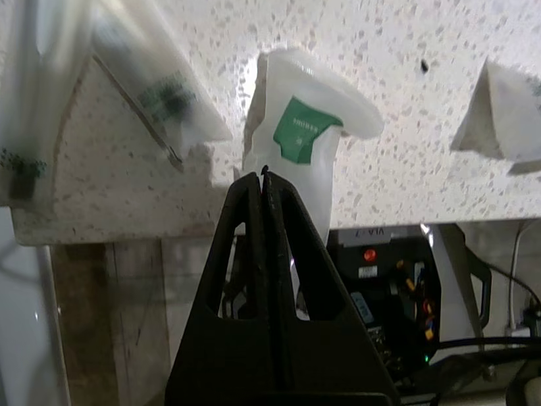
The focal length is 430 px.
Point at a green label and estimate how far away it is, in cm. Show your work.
Pixel: (302, 125)
Opposite edges: (291, 161), (316, 110)
Size in the image = sqrt((316 - 291)^2 + (161 - 110)^2) = 57 px
Actual size: about 2.5 cm
Depth = focal length * actual size / size in the image = 430 * 2.5 / 57 = 18.9 cm
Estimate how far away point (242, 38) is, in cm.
21.9
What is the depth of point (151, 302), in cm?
116.8
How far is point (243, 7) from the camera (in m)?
0.215
